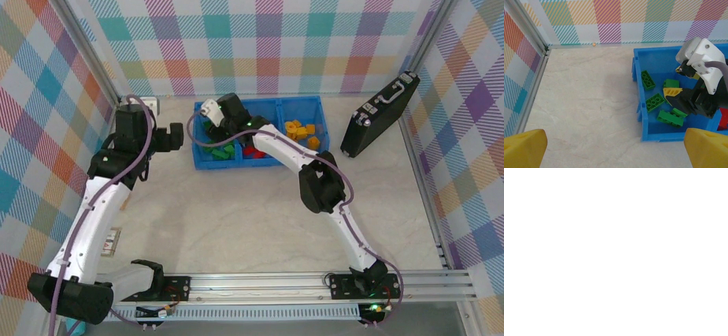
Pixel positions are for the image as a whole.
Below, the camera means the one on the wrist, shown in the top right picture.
[request] Please report the left/right offset of the blue bin at x=672, y=134 from the gripper.
[reply] Best guess: 136mm right.
[request] What depth does the camera see the blue bin at x=672, y=134 at?
[reply] About 321mm from the camera.
